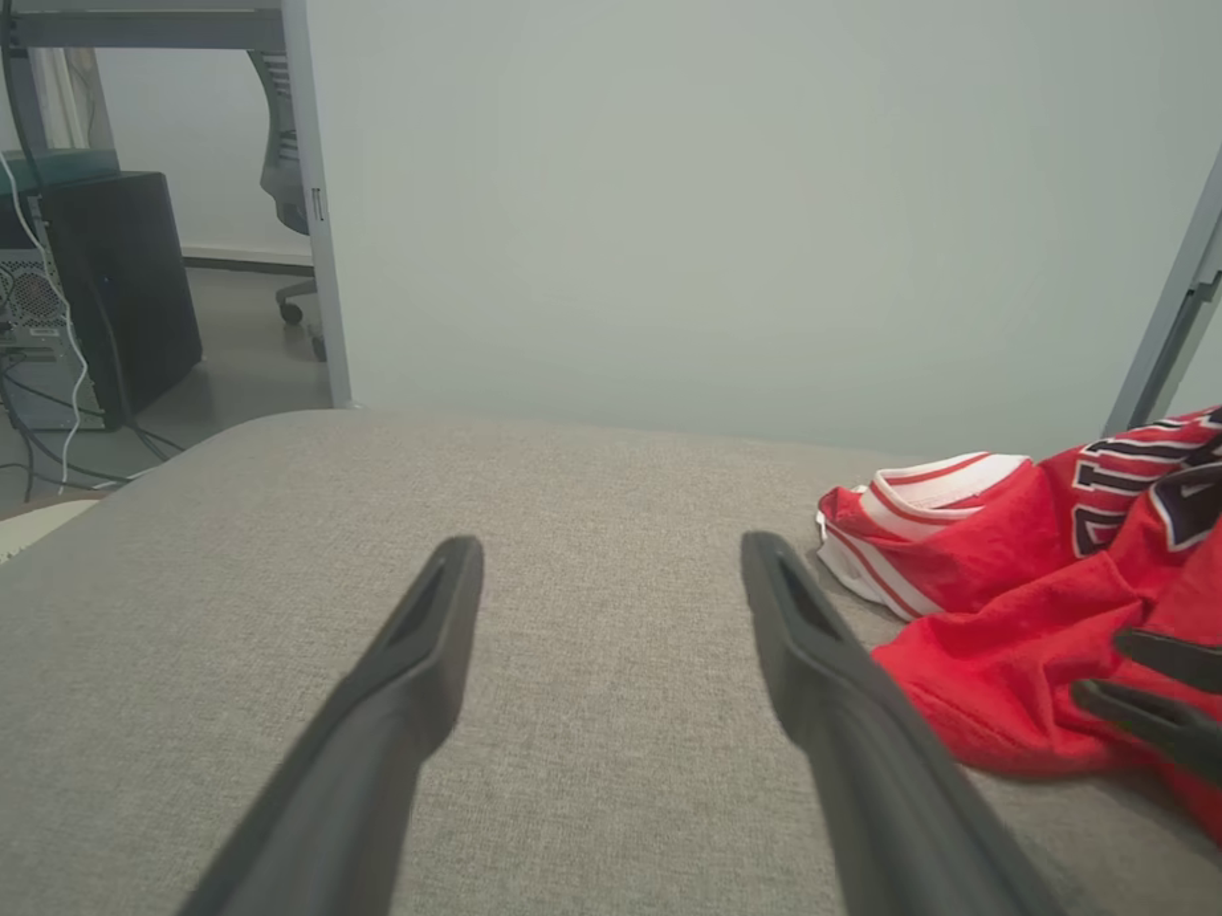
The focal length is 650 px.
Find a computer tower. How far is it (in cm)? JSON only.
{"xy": [101, 220], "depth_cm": 124.3}
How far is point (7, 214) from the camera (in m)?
1.082
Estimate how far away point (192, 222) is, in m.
2.675
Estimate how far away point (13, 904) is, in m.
0.190
